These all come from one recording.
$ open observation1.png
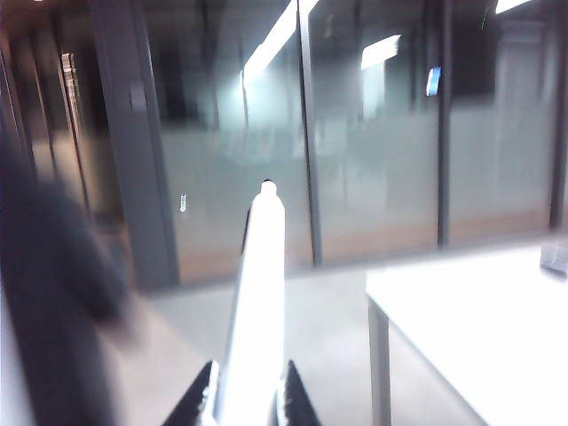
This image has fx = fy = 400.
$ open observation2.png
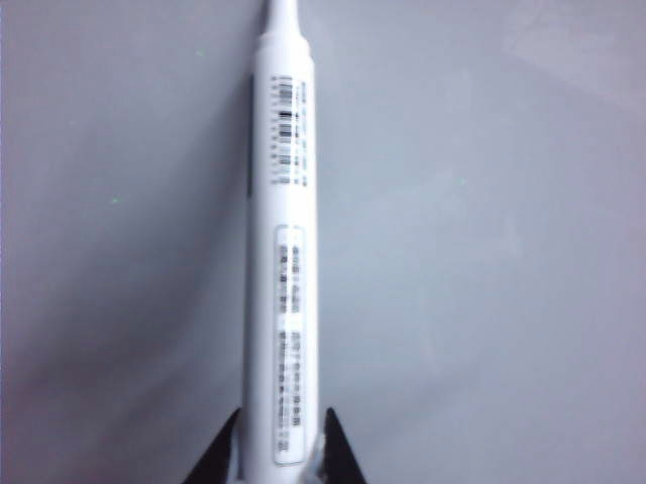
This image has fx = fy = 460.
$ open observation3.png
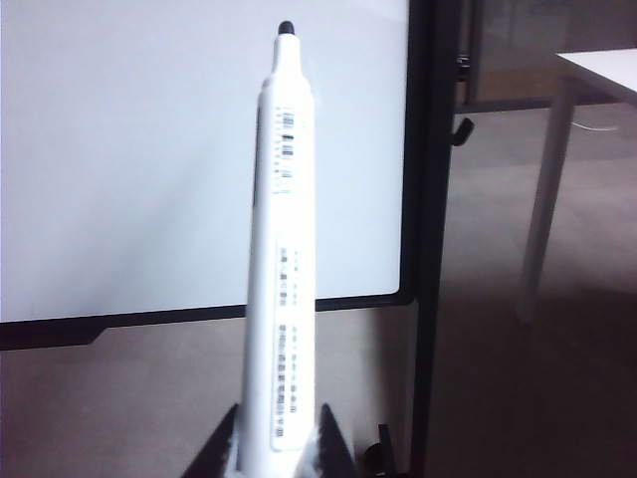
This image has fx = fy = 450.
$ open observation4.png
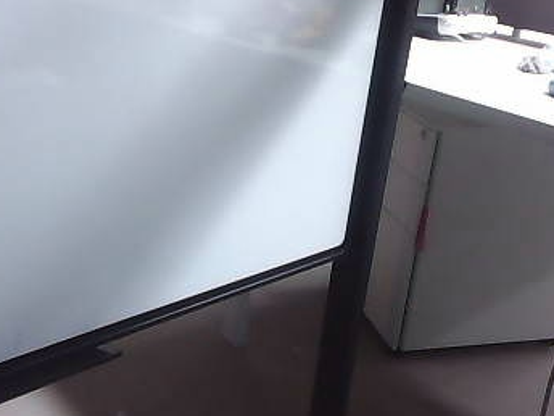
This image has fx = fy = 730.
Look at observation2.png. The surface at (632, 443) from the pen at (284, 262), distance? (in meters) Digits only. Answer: 0.16
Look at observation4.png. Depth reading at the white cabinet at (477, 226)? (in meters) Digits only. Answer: 1.61
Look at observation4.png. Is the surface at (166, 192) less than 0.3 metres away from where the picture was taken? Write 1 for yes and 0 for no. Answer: 0
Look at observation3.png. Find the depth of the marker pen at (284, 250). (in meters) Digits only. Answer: 0.09
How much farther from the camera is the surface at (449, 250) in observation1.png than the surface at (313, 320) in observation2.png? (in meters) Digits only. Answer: 3.35
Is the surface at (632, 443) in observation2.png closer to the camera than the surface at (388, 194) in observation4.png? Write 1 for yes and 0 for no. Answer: 1
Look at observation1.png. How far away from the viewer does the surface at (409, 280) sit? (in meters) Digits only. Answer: 1.04
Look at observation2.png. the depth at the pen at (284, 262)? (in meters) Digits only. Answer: 0.09
